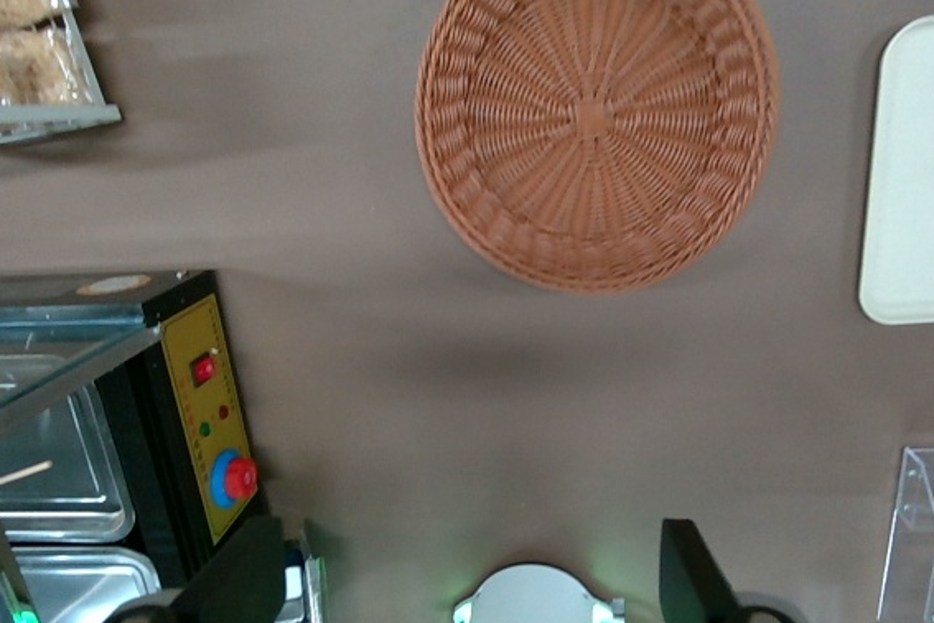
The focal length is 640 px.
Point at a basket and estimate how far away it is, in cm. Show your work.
Position in the image: (598, 74)
Endpoints: (417, 106), (776, 106)
Apparent size = 776 − 417 = 359 px
Actual size ≈ 28.7 cm
Depth = focal length × actual size / apparent size = 640 × 28.7 / 359 = 51.2 cm
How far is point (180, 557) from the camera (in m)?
0.603
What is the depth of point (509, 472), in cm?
69.8
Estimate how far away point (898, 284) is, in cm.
59.9
